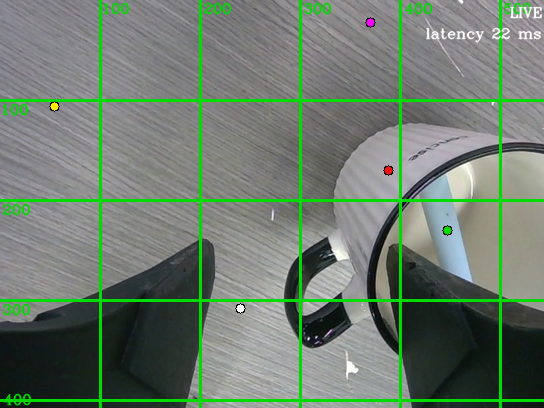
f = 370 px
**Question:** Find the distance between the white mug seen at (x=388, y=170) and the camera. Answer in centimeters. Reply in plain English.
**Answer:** I'd say 13.4cm.

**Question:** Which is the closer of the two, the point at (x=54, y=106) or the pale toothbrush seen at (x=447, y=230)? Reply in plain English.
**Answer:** I'd say the pale toothbrush seen at (x=447, y=230).

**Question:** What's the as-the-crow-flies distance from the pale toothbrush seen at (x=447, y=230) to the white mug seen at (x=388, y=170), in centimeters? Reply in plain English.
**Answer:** Looks like 3.9cm.

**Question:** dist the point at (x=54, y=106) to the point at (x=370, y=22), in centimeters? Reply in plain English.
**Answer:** Around 16.6cm.

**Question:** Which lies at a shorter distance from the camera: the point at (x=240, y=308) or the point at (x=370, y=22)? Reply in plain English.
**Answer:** Going with the point at (x=370, y=22).

